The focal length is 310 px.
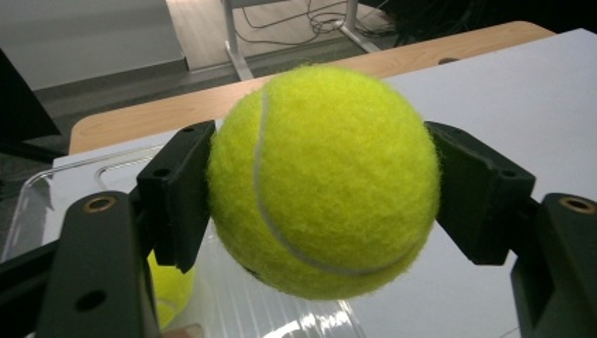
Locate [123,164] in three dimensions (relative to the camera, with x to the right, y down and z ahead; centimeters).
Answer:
(-12.6, -0.4, 21.8)

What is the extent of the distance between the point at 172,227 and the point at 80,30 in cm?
172.1

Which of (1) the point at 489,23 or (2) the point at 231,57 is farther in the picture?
(2) the point at 231,57

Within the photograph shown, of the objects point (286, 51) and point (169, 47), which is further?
point (286, 51)

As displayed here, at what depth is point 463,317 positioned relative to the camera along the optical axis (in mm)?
211

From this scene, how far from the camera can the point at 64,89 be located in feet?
4.893

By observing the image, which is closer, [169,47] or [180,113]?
[180,113]

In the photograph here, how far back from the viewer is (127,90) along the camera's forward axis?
155.2cm

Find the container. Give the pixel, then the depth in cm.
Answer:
[44, 190], 20.5 cm

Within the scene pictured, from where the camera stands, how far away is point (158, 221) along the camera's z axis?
7.3 cm

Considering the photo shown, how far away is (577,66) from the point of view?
443 millimetres

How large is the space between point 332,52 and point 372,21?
0.508 metres

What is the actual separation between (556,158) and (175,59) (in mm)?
1697

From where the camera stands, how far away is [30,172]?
3.871 ft

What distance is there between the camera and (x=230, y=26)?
5.374ft

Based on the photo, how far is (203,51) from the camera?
1.844 metres

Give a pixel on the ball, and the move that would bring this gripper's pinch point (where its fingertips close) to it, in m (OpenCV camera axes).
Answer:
(324, 178), offset (0.001, 0.007, -0.043)

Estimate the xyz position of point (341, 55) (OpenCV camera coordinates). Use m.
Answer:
(0.259, -0.683, 1.835)

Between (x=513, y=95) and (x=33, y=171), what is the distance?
1.543 meters
